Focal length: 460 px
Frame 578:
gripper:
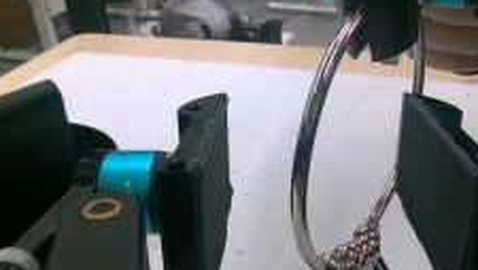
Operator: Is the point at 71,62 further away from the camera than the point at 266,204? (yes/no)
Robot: Yes
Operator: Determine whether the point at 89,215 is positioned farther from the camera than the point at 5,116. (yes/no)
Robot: No
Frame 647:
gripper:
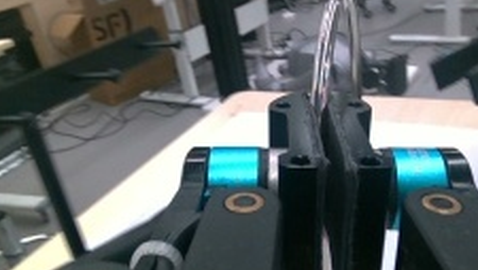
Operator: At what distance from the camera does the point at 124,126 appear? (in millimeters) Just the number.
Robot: 2326
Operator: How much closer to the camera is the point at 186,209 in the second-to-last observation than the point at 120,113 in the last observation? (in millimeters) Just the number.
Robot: 2408
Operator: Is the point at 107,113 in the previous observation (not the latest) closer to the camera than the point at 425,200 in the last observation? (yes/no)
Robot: No
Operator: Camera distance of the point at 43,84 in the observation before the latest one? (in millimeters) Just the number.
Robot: 282
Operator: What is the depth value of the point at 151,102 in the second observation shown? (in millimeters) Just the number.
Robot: 2554
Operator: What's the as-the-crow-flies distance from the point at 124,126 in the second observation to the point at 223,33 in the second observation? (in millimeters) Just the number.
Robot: 1102
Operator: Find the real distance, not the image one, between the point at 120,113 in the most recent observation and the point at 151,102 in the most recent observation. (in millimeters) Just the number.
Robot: 178
